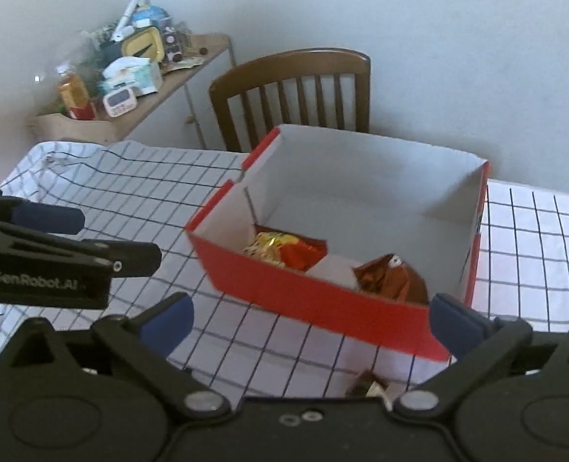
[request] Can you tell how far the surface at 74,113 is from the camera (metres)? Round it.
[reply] About 0.74 metres.
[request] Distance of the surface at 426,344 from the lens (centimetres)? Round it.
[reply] About 31 centimetres.
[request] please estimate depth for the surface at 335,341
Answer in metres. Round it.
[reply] About 0.37 metres.
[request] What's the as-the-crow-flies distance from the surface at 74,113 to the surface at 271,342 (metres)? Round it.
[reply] About 0.73 metres.
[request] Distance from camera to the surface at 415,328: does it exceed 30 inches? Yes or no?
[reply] No.
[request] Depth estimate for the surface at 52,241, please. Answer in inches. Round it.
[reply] About 5 inches.
